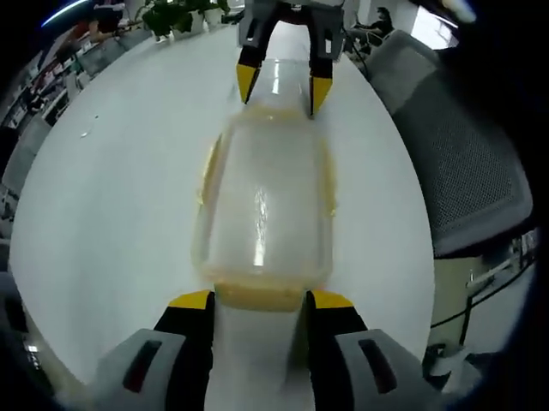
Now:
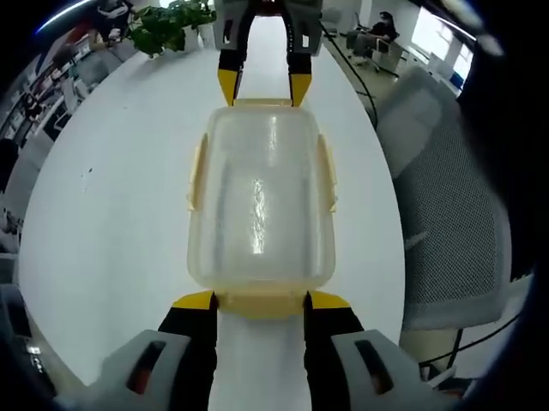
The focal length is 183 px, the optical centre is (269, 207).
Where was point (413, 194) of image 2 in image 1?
[411, 125]
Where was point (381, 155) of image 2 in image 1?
[374, 93]
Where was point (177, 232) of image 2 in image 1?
[178, 132]
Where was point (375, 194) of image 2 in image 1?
[372, 114]
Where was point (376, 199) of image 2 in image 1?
[374, 116]
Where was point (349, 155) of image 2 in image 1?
[344, 87]
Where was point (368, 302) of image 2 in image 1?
[388, 200]
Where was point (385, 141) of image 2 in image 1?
[378, 90]
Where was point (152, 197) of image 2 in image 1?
[158, 114]
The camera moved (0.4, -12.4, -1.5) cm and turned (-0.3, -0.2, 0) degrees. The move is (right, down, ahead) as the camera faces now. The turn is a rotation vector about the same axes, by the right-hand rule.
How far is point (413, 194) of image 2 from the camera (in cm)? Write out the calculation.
Match in image 1: (411, 125)
Lens distortion: too large to triangulate
Depth ≈ 23.5 cm
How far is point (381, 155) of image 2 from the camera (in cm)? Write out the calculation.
Match in image 1: (374, 93)
Lens distortion: too large to triangulate
Depth ≈ 26.1 cm
